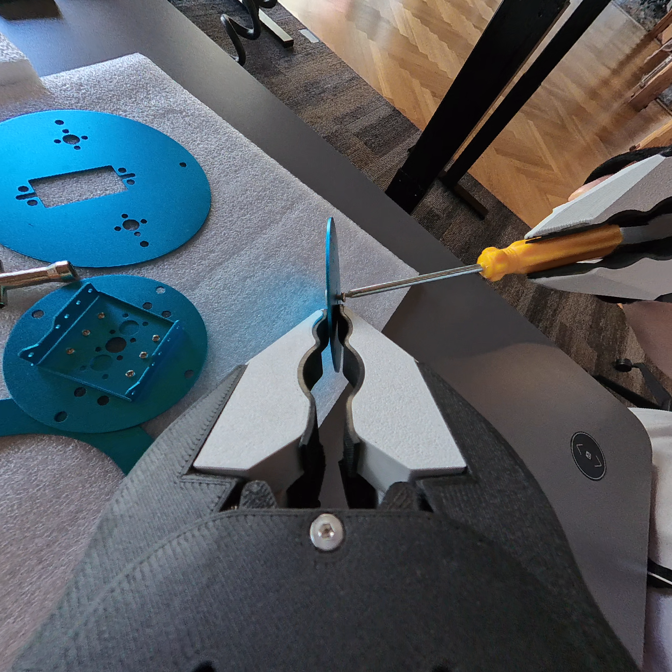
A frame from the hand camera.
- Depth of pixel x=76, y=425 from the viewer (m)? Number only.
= 0.122
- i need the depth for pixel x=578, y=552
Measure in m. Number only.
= 0.185
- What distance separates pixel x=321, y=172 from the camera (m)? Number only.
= 0.240
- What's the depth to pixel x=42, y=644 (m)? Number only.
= 0.042
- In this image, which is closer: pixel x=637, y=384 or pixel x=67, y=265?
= pixel x=67, y=265
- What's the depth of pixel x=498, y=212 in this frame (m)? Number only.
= 1.639
